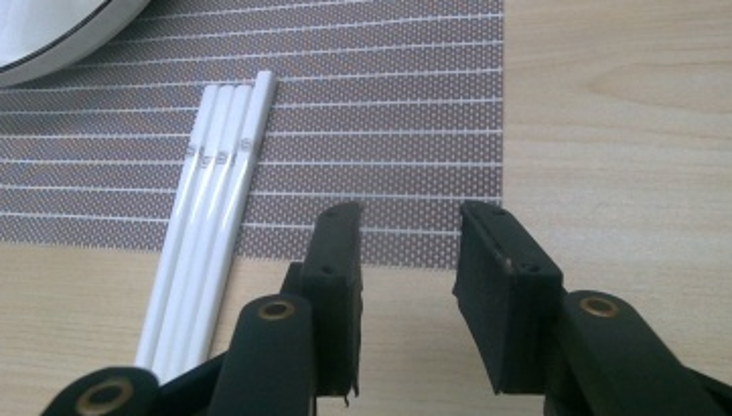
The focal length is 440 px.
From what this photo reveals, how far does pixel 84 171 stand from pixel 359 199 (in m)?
0.129

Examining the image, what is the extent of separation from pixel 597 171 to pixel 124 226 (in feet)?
0.599

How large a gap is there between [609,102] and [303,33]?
0.412ft

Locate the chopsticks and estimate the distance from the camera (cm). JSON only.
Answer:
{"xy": [207, 195], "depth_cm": 17.1}

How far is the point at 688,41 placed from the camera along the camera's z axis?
15.2 centimetres

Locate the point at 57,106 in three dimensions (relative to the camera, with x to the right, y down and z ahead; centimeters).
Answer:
(-14.9, -4.9, 21.3)

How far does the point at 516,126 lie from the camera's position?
0.517 ft

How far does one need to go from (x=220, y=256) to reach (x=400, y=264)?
0.066 meters

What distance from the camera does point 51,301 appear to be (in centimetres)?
18.1

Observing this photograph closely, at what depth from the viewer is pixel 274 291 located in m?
0.160

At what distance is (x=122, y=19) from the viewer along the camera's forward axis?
0.190 meters

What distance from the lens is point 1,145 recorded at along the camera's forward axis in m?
0.214

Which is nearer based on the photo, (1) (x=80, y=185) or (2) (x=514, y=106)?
(2) (x=514, y=106)

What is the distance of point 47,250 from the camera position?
189 mm

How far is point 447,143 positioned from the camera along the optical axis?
16.1 cm

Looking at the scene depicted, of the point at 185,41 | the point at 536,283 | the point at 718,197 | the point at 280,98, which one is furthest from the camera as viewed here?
the point at 185,41

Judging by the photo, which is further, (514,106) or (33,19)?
(33,19)

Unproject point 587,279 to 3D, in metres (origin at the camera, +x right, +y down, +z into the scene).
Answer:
(0.070, 0.022, 0.138)
